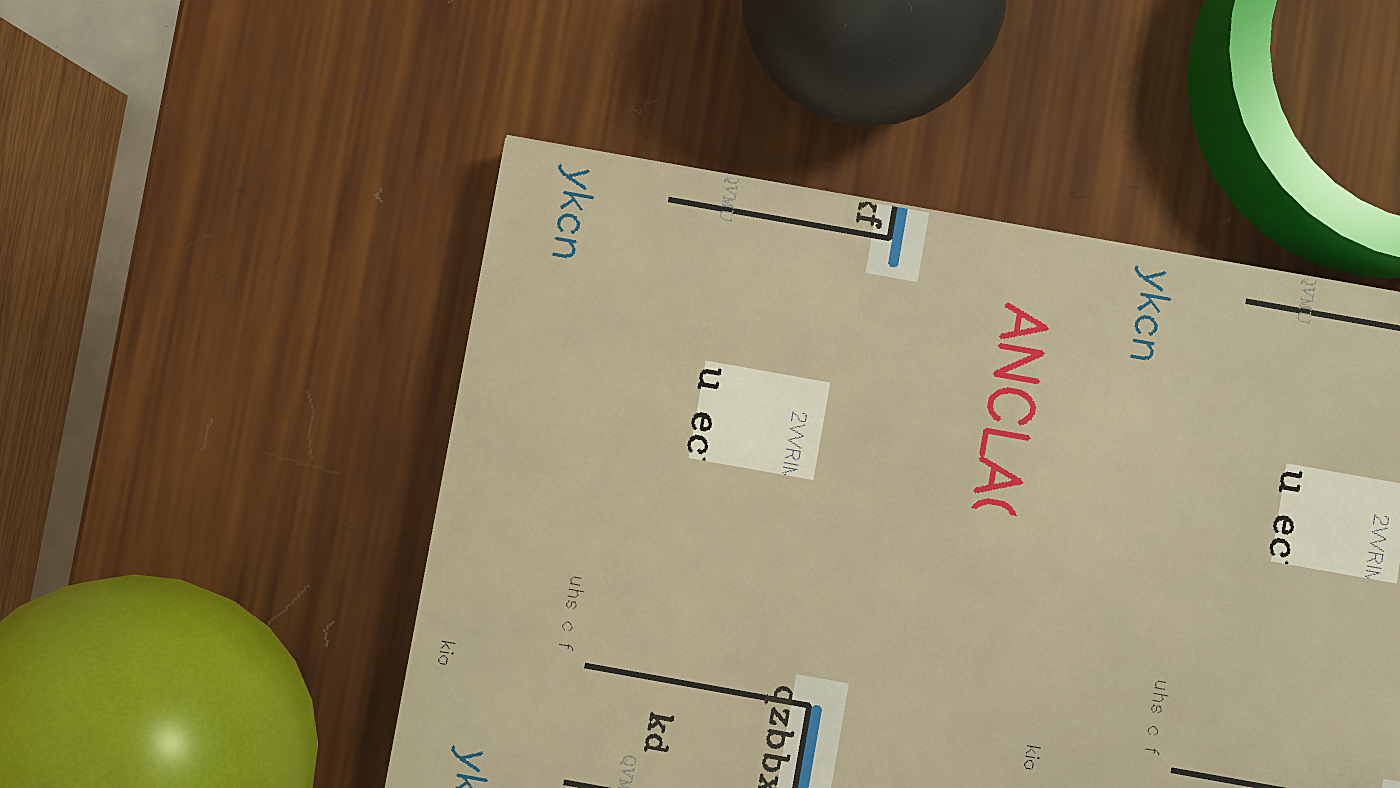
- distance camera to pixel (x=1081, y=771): 27.8 centimetres
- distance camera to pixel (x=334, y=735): 29.4 centimetres
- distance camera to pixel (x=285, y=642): 29.5 centimetres
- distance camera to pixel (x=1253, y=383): 28.1 centimetres
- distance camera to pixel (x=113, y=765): 22.6 centimetres
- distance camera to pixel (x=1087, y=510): 28.0 centimetres
